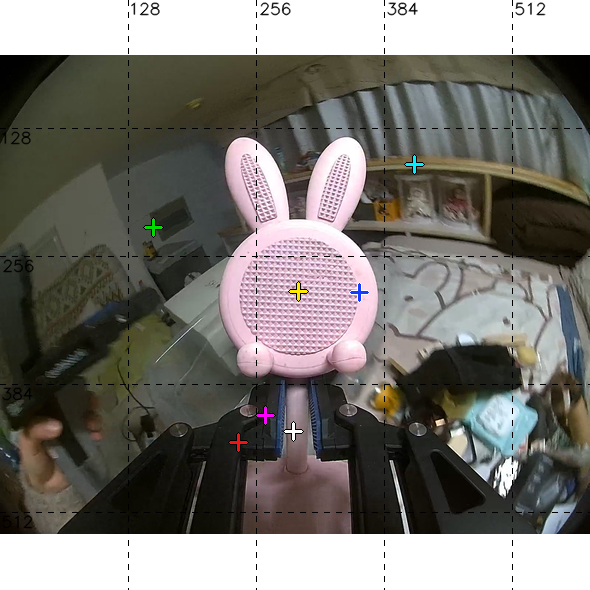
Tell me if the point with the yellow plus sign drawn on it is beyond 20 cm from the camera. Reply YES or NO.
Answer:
NO.
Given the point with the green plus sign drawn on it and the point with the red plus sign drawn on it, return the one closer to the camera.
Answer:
Between the point with the red plus sign drawn on it and the point with the green plus sign drawn on it, the nearer to the camera turns out to be the point with the red plus sign drawn on it.
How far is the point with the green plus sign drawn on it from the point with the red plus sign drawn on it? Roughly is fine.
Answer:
In the real scene, the point with the green plus sign drawn on it and the point with the red plus sign drawn on it are separated by 212 cm, point to point.
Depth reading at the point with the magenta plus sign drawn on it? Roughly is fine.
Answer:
The camera is separated from the point with the magenta plus sign drawn on it by 8 cm.
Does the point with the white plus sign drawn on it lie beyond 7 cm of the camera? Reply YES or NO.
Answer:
YES.
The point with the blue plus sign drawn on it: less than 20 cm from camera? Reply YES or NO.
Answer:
YES.
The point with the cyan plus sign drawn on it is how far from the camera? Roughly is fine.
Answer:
The estimated depth of the point with the cyan plus sign drawn on it from the camera is 61 cm.
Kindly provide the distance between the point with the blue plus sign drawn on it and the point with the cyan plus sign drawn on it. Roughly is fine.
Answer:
The distance from the point with the blue plus sign drawn on it to the point with the cyan plus sign drawn on it is 82 cm.
